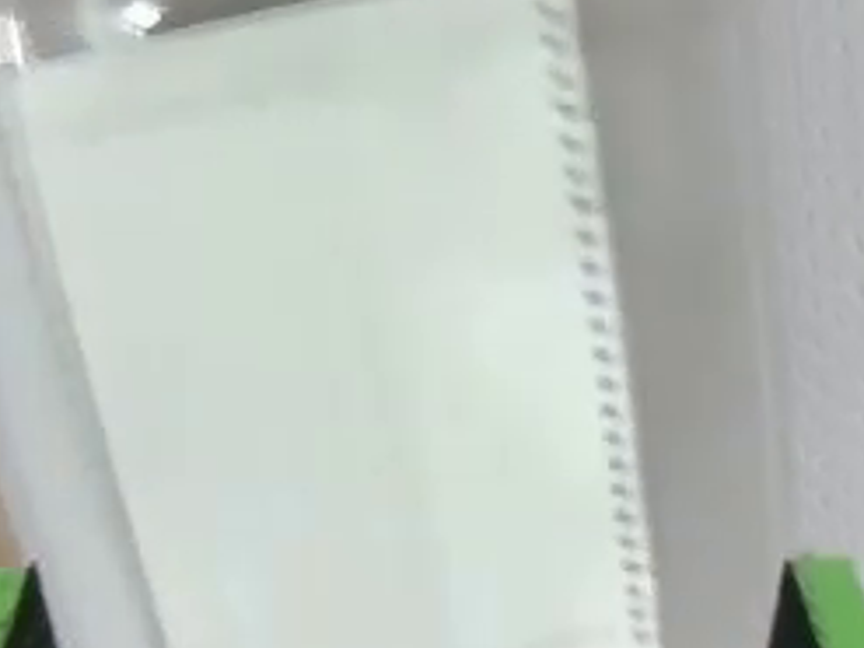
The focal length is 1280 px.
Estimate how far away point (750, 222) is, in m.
0.34
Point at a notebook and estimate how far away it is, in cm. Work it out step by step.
Position in the image: (327, 236)
Edge pixels: (102, 424), (618, 309)
Apparent span = sqrt((618 - 102)**2 + (424 - 309)**2) = 529 px
True span ~ 13.9 cm
Depth = focal length * true span / apparent span = 1280 * 13.9 / 529 = 33.6 cm
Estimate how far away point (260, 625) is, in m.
0.34
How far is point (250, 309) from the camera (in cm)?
31.8
